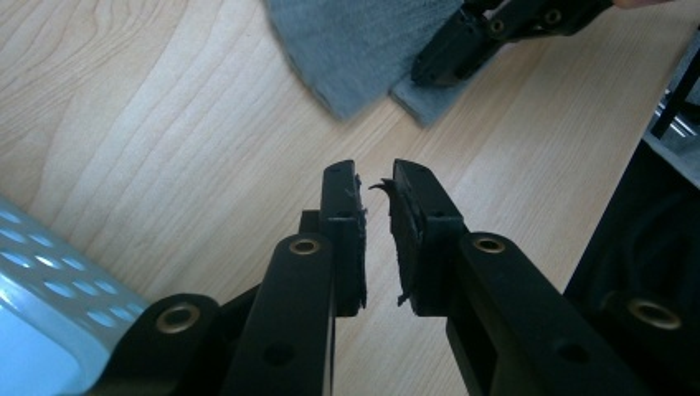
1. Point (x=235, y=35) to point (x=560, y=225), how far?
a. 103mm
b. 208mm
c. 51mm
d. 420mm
b. 208mm
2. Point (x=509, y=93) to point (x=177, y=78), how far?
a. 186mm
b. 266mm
a. 186mm
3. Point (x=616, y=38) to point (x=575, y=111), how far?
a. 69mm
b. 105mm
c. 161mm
a. 69mm
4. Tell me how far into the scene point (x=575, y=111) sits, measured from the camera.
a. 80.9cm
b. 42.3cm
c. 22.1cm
c. 22.1cm
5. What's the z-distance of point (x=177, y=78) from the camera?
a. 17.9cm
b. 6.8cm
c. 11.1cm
a. 17.9cm
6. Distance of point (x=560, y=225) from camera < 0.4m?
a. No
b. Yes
b. Yes
